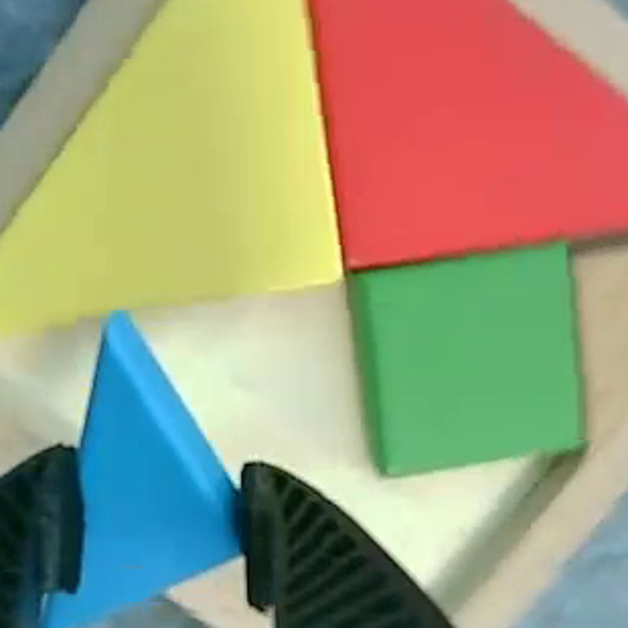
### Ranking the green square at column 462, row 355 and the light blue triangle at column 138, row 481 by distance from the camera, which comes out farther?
the green square

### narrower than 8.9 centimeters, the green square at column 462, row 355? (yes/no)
yes

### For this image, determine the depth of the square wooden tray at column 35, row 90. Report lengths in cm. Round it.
roughly 14 centimeters

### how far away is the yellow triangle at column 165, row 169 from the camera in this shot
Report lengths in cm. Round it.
roughly 15 centimeters

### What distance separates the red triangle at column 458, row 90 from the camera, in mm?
roughly 145 millimeters

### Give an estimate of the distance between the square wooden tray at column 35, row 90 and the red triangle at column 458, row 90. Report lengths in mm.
roughly 67 millimeters

